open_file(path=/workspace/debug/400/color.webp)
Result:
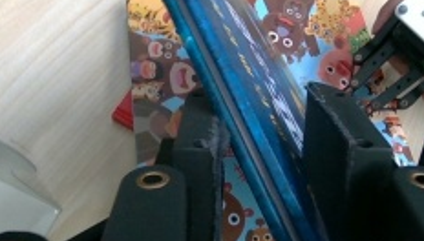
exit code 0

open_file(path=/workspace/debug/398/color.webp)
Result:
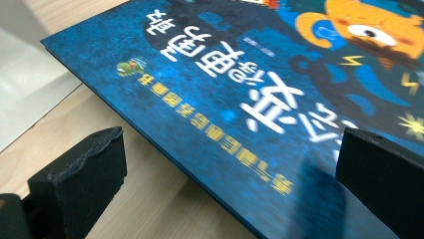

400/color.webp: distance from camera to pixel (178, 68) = 35.0 centimetres.
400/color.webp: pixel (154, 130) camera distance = 32.4 centimetres.
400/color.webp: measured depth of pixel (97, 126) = 34.8 centimetres.
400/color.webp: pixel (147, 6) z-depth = 36.8 centimetres.
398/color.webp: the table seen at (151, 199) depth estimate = 12.8 centimetres.
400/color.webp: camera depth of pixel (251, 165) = 8.7 centimetres.
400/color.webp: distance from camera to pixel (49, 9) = 37.5 centimetres.
